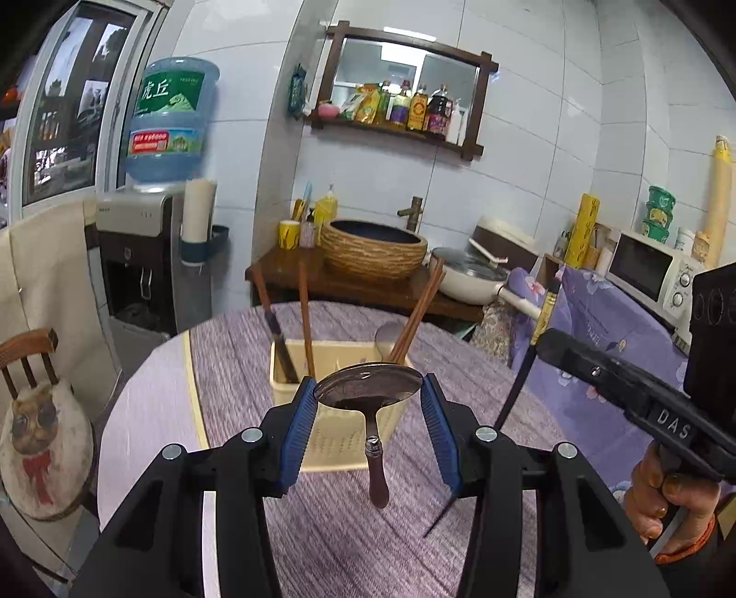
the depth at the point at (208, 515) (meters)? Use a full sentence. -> The range from the camera to the point at (208, 515) is 0.208 m.
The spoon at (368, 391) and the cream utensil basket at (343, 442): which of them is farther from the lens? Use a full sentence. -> Between the spoon at (368, 391) and the cream utensil basket at (343, 442), the one lying at greater depth is the cream utensil basket.
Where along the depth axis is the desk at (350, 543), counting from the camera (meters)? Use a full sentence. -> Measured from the camera, the desk at (350, 543) is 0.225 m away.
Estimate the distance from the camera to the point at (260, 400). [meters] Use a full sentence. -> The point at (260, 400) has a depth from the camera of 0.388 m.
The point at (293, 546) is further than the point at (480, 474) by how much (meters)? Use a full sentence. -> Relative to the point at (480, 474), the point at (293, 546) is further back by 0.144 m.
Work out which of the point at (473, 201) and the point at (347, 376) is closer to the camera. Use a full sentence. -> Comparing how far the point at (473, 201) and the point at (347, 376) are from the camera, the nearer is the point at (347, 376).
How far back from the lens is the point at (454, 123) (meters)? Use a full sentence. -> The point at (454, 123) sits 0.937 m from the camera.
